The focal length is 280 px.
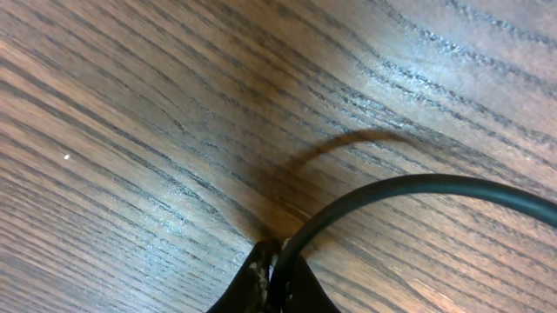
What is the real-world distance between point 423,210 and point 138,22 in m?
0.10

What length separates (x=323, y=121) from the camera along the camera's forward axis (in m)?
0.08

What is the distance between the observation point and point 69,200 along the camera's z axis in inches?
3.64

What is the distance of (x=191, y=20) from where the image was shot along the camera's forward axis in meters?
0.07

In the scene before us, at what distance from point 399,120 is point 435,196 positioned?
2.7 cm

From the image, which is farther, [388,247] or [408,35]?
[388,247]

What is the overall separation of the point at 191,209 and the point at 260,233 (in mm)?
24

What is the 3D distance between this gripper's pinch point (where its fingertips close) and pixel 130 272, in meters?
0.05

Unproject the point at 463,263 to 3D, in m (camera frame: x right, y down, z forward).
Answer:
(0.062, 0.036, 0.094)

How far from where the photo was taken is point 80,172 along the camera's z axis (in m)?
0.09

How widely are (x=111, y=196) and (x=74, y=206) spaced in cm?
1.4

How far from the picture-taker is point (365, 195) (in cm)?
8.5

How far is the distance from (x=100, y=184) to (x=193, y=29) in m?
0.06

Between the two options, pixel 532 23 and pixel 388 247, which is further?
pixel 388 247

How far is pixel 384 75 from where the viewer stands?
0.07 meters

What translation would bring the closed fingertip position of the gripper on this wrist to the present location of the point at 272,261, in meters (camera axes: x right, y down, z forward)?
(-0.001, 0.002, 0.001)

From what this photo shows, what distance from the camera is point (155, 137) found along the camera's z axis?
0.08 metres

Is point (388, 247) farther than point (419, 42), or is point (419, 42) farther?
point (388, 247)

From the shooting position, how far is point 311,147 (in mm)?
82

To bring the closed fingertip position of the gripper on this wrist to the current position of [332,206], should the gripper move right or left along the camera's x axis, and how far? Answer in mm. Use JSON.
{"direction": "right", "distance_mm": 17}

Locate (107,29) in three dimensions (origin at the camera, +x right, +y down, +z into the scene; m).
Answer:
(-0.045, -0.034, 0.074)

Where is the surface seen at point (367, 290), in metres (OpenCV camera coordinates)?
(0.031, 0.048, 0.100)

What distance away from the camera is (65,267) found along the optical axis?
0.10 meters

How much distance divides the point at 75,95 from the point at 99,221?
4.2 centimetres
